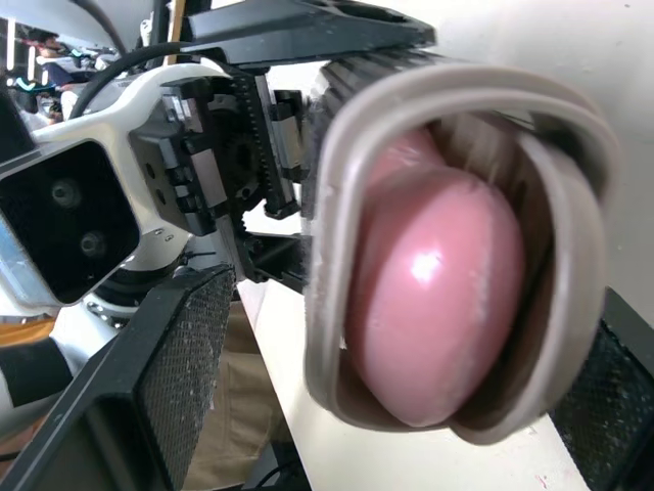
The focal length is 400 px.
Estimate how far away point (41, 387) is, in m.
0.292
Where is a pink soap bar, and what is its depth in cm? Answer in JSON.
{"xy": [439, 263], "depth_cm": 5.5}
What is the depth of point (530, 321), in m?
0.062
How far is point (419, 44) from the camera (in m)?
0.078
